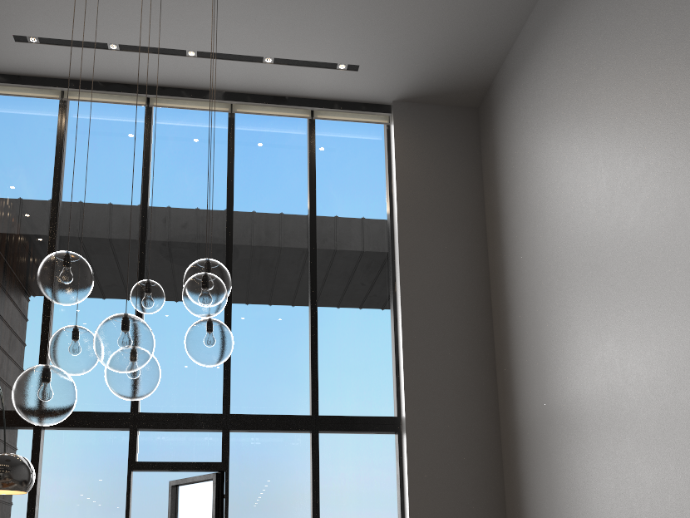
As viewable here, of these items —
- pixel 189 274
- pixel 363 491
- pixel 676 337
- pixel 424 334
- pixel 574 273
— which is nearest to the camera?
pixel 189 274

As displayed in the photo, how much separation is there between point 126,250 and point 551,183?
4.08m

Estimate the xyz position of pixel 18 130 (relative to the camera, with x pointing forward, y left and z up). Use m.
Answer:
(7.73, 3.33, 1.28)

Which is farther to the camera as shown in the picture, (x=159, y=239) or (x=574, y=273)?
(x=159, y=239)

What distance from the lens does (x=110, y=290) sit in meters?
7.19

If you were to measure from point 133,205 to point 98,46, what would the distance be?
4.88 feet

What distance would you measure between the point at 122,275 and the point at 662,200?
4920 millimetres

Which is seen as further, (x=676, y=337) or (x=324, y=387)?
(x=324, y=387)

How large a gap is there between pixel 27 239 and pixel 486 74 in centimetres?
490

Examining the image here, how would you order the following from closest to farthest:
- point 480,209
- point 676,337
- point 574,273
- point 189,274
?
point 189,274, point 676,337, point 574,273, point 480,209

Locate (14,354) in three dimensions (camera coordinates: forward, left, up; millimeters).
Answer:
(6779, 3130, -890)

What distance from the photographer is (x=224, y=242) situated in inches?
300

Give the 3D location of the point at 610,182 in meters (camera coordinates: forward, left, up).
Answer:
(5.44, -1.89, 0.53)

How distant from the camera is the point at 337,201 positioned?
8025mm

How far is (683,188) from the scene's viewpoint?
15.0 feet

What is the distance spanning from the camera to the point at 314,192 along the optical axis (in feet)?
25.9

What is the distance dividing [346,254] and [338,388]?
4.80ft

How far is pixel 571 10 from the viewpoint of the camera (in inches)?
251

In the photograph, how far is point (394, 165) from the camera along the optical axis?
803 centimetres

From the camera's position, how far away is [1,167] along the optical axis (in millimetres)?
7534

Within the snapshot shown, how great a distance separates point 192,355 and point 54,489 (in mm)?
3831

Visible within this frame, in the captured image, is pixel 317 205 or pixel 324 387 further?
pixel 317 205

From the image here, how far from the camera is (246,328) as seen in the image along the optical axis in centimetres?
727
